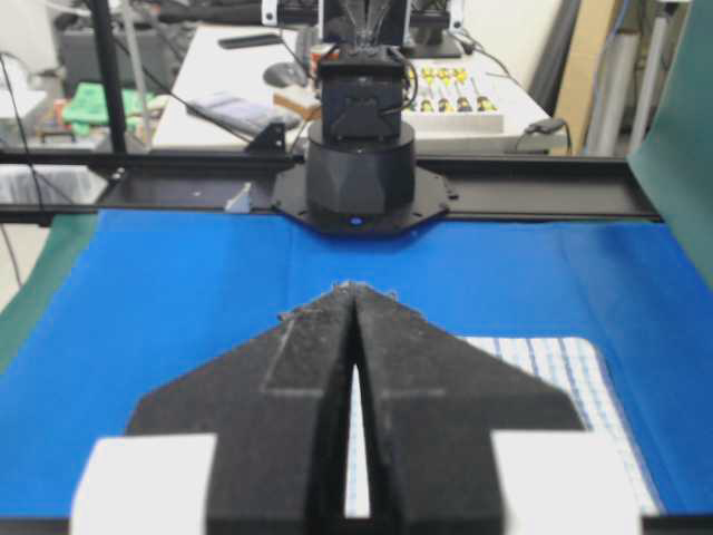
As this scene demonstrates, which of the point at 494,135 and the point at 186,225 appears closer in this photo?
the point at 186,225

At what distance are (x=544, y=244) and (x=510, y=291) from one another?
100 mm

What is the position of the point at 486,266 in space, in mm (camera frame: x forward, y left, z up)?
(695, -130, 11)

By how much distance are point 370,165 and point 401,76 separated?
0.300 feet

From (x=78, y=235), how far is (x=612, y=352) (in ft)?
1.732

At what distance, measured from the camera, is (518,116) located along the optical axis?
1181 mm

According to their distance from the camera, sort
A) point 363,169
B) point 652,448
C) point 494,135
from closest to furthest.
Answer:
point 652,448 → point 363,169 → point 494,135

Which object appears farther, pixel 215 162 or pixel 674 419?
pixel 215 162

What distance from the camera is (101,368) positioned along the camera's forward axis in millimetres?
551

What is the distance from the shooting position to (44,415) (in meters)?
0.506

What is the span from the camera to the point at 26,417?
0.504 meters

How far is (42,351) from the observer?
0.568 m

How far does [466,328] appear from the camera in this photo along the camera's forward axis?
61.3 cm

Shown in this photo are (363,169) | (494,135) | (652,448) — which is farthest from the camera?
(494,135)

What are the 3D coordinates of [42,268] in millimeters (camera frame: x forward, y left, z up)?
(684, 297, 10)

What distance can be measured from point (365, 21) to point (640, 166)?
375 millimetres

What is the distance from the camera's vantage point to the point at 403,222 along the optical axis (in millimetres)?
730

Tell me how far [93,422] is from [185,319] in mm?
132

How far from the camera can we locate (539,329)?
2.008ft

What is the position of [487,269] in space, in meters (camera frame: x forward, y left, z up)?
(0.691, -0.131, 0.009)

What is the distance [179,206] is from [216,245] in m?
0.106

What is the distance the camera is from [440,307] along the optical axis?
639 mm

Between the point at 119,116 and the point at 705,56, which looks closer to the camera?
the point at 705,56
